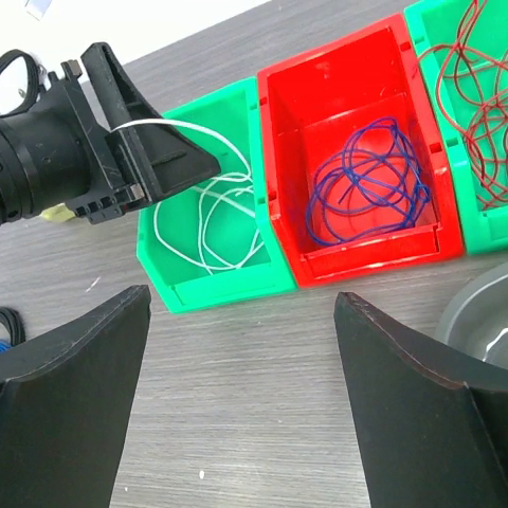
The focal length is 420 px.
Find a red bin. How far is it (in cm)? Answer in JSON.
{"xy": [329, 90], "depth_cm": 36.0}
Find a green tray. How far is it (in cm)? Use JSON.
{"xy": [229, 110], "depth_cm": 37.6}
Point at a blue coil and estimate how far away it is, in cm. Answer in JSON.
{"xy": [354, 163], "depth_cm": 36.7}
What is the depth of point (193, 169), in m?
0.29
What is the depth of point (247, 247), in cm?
39.0
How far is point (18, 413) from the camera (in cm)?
6.7
